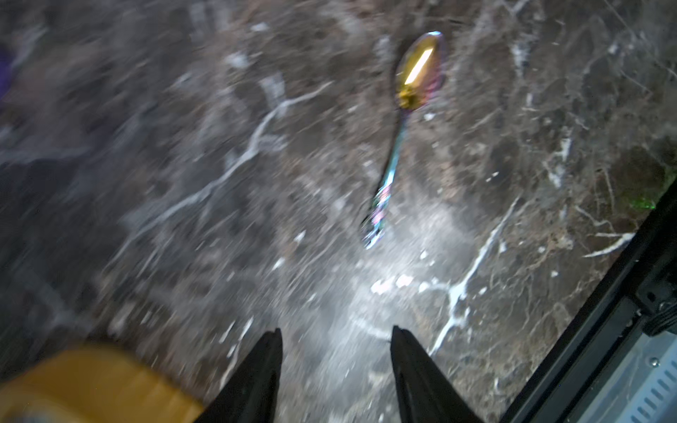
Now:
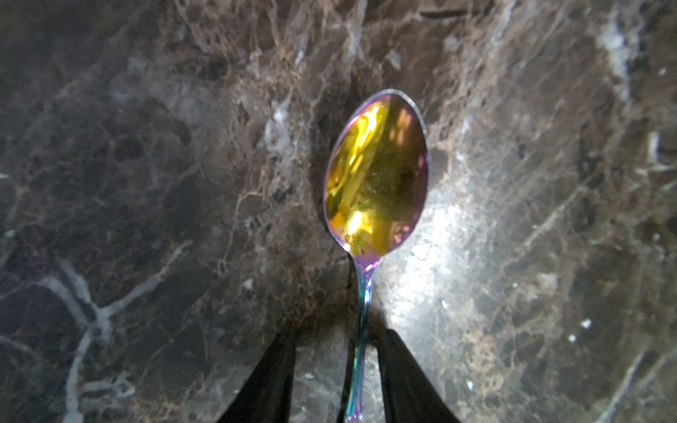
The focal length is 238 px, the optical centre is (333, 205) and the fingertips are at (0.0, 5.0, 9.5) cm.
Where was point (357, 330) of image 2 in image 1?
[394, 146]
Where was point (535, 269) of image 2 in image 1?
[476, 140]
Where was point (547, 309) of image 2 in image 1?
[479, 161]
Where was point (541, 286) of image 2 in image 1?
[477, 149]
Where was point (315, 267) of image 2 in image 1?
[382, 110]
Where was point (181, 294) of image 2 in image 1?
[321, 105]
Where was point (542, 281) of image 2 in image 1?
[478, 147]
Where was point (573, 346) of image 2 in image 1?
[488, 184]
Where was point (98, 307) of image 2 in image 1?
[284, 99]
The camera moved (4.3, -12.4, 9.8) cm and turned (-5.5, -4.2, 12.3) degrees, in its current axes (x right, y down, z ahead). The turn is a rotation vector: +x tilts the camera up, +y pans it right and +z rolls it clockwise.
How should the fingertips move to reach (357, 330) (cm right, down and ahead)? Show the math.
In image 1: (394, 146)
Lens distortion: small
Without the rotation = (394, 146) rotated by (5.5, 4.2, -12.3) degrees = (398, 105)
Shift in y = 105 - 330 = -225 px
Pixels from centre = 105 - 205 = -100 px
Depth = (focal length * move down - pixels from centre * move ahead) / shift = (238 * (-12.4) - (-100) * 9.8) / (-225) = (-2951.2 - (-980)) / (-225) = -1971.2 / (-225) = 8.8 cm
Right of the camera ~ 0.9 cm
Down from the camera ~ 4.3 cm
From the fingertips = (right, down, depth) - fingertips = (0.9, 4.3, 8.8) - (0.0, 5.0, 9.5) = (0.9, -0.7, -0.7) cm
Between the fingers? yes
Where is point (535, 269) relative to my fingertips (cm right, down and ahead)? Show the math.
In image 1: (476, 140)
Lens distortion: small
Without the rotation = (476, 140) rotated by (5.5, 4.2, -12.3) degrees = (485, 77)
Shift in y = 77 - 269 = -192 px
Pixels from centre = 77 - 205 = -128 px
Depth = (focal length * move down - pixels from centre * move ahead) / shift = (238 * (-12.4) - (-128) * 9.8) / (-192) = (-2951.2 - (-1254.4)) / (-192) = -1696.8 / (-192) = 8.8 cm
Right of the camera ~ 7.6 cm
Down from the camera ~ 2.2 cm
From the fingertips = (right, down, depth) - fingertips = (7.6, 2.2, 8.8) - (0.0, 5.0, 9.5) = (7.6, -2.8, -0.7) cm
Between the fingers? no
